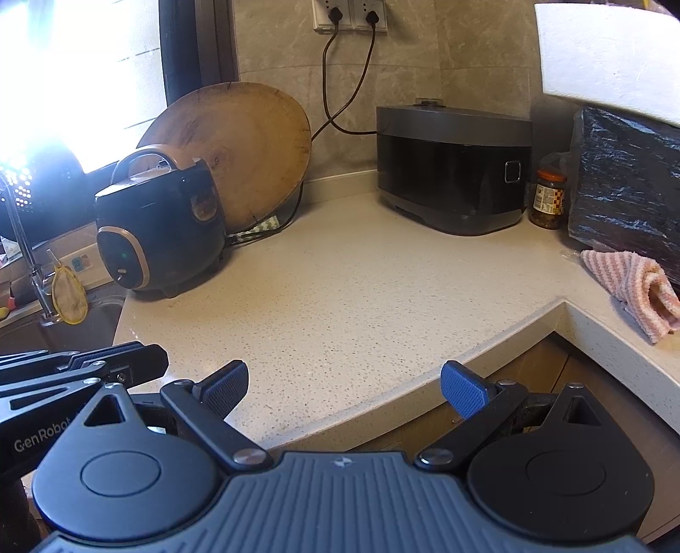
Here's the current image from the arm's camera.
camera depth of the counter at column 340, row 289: 42.2 cm
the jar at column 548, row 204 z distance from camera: 52.6 cm
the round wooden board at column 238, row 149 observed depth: 55.7 cm
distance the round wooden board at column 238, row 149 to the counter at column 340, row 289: 36.8 cm
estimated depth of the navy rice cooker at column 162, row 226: 37.0 cm
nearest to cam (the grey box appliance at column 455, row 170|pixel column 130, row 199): pixel column 130, row 199
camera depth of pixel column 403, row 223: 60.2 cm
